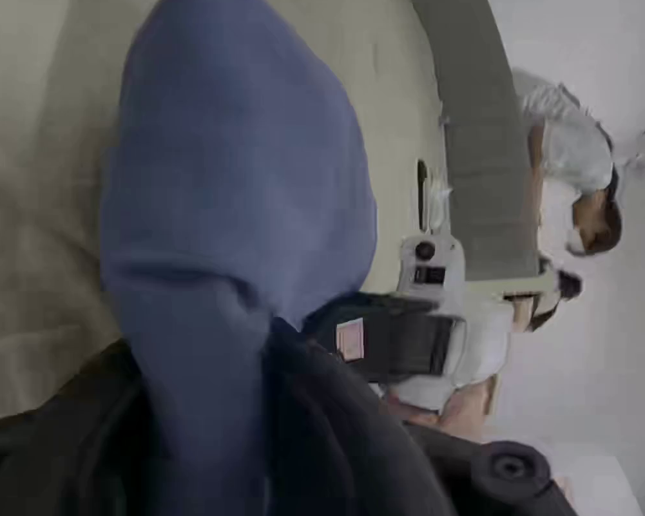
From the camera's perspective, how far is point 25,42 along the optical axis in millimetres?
59

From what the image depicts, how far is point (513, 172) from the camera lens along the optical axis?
1.029m

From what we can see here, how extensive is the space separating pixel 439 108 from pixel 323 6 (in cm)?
89.4

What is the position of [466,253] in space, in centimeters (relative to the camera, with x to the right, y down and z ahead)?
(43.4, 0.3, 107.9)

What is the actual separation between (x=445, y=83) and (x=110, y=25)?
1.209 m

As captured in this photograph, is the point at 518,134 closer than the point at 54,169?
No

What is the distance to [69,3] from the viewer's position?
67 millimetres

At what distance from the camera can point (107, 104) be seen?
87 millimetres

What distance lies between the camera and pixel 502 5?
1376 mm

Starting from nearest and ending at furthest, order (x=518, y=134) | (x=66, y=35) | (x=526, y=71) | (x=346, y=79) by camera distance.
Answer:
(x=66, y=35), (x=346, y=79), (x=518, y=134), (x=526, y=71)

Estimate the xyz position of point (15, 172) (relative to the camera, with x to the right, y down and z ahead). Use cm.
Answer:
(-7.4, -1.7, 6.5)

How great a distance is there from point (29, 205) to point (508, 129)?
1.220 metres

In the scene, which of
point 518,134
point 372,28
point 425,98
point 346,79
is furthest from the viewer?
point 518,134

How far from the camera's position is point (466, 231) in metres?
1.079

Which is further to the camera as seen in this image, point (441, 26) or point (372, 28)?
point (441, 26)

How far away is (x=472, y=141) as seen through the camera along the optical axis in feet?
3.492

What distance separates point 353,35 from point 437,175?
597 mm

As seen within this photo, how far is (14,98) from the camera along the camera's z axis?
6.1 cm

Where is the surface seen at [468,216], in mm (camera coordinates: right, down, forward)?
(447, -105, 1074)

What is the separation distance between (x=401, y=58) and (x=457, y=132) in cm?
56.5

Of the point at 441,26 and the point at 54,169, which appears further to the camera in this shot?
the point at 441,26

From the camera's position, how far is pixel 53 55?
68mm

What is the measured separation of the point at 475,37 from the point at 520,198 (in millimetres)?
552
